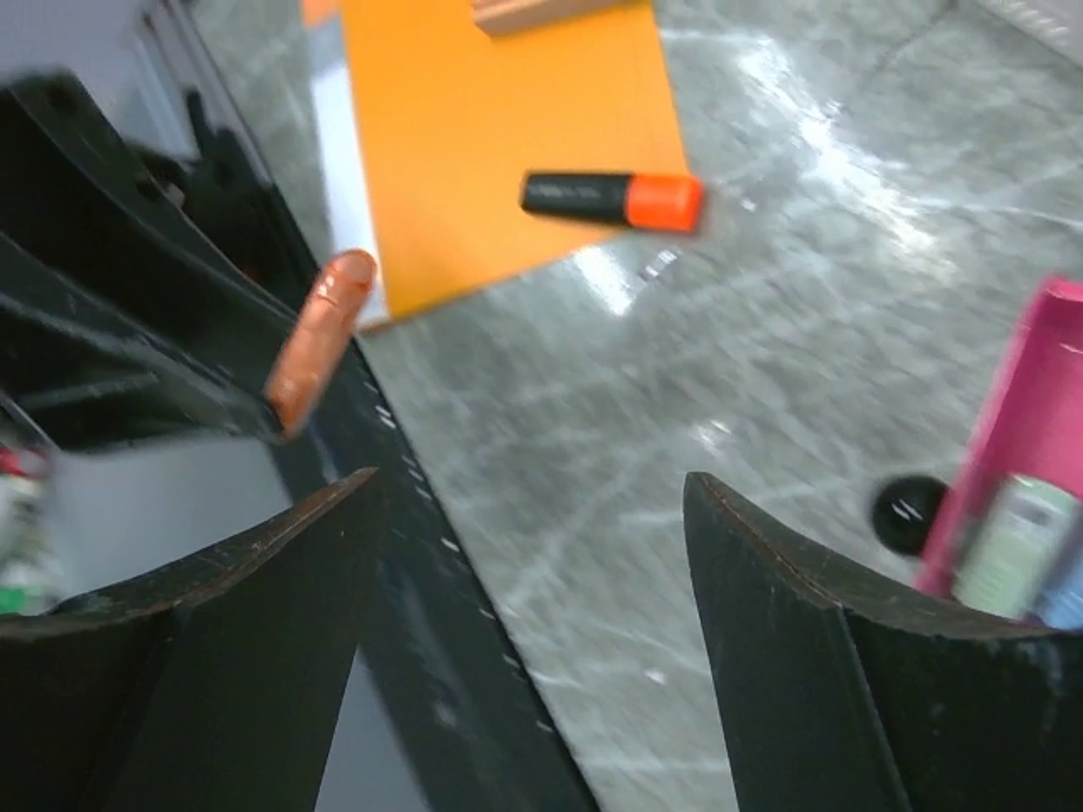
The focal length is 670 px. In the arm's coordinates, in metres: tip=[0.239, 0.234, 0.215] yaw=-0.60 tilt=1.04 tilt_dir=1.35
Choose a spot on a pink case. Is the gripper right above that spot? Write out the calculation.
Pink case: at (1028, 432)
Where the gripper would land: (770, 459)
Offset right in the picture ≈ 0.100 m
Offset up in the picture ≈ 0.011 m
Picture right, in the arm's axes = (cos(yaw), sin(yaw)) = (cos(-0.60), sin(-0.60)) = (0.825, -0.565)
Picture up, in the arm's axes = (-sin(yaw), cos(yaw)) = (0.565, 0.825)
Move = offset right * picture right + offset up * picture up = 0.100 * (0.825, -0.565) + 0.011 * (0.565, 0.825) = (0.089, -0.047) m
New position = tip + move = (0.239, 0.234) + (0.089, -0.047) = (0.328, 0.187) m
Distance to move = sqrt(0.089^2 + (-0.047)^2) = 0.101 m
Lined up (within 0.02 m)? 0.101 >= 0.02, so no
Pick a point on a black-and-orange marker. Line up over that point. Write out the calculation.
Black-and-orange marker: at (640, 202)
Where the gripper would land: (770, 459)
Offset right in the picture ≈ -0.058 m
Offset up in the picture ≈ 0.130 m
Picture right, in the arm's axes = (cos(yaw), sin(yaw)) = (cos(-0.60), sin(-0.60)) = (0.825, -0.565)
Picture up, in the arm's axes = (-sin(yaw), cos(yaw)) = (0.565, 0.825)
Move = offset right * picture right + offset up * picture up = -0.058 * (0.825, -0.565) + 0.130 * (0.565, 0.825) = (0.026, 0.140) m
New position = tip + move = (0.239, 0.234) + (0.026, 0.140) = (0.265, 0.374) m
Distance to move = sqrt(0.026^2 + 0.140^2) = 0.142 m
Lined up before the move (within 0.02 m)? 0.142 >= 0.02, so no
